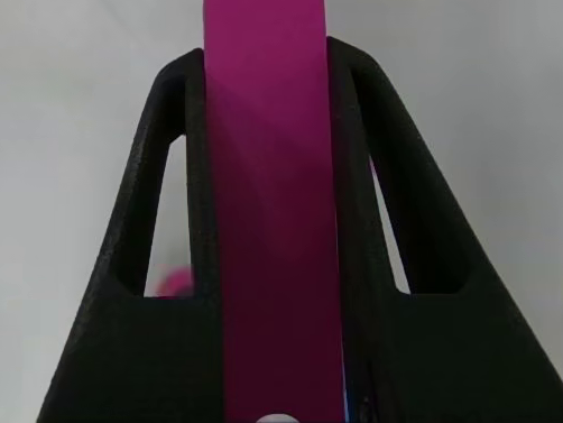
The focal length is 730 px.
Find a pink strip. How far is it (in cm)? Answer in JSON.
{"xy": [264, 7], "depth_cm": 12.3}
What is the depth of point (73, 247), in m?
0.20
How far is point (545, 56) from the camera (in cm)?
20.6
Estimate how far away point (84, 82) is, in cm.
20.8
